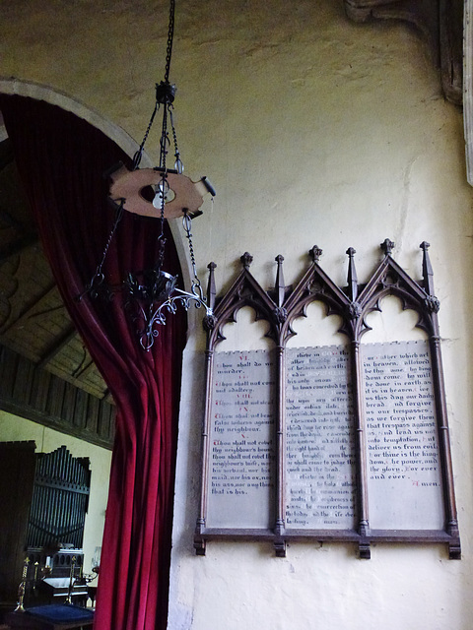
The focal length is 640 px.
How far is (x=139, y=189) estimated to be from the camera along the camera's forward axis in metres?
2.75

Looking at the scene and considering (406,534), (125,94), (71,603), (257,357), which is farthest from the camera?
(71,603)

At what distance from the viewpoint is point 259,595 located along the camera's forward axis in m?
2.87

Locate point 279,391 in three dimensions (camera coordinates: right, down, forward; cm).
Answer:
(21, 37, 312)

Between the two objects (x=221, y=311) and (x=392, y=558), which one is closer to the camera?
(x=392, y=558)

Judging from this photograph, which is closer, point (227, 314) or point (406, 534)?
point (406, 534)

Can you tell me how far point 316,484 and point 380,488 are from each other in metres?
0.29

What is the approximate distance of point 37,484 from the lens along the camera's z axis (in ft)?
25.0

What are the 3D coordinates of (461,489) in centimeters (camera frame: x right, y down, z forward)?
(98, 76, 279)

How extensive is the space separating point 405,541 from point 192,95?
274 centimetres

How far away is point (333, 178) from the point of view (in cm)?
348

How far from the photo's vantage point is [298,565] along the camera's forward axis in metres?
2.87

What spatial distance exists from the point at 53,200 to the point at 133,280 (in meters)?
1.49

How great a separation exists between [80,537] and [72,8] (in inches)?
264

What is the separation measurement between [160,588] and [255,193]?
2.11 m

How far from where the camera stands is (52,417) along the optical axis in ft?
25.2

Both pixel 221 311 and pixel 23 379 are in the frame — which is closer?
pixel 221 311

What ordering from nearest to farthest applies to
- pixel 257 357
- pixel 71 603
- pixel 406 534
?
pixel 406 534 → pixel 257 357 → pixel 71 603

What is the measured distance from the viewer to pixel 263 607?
2844mm

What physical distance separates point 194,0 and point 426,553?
3.51m

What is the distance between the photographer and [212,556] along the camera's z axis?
9.76ft

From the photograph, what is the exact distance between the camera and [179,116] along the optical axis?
382cm

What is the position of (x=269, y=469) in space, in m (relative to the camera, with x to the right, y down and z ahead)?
(0.16, 0.73, 3.04)
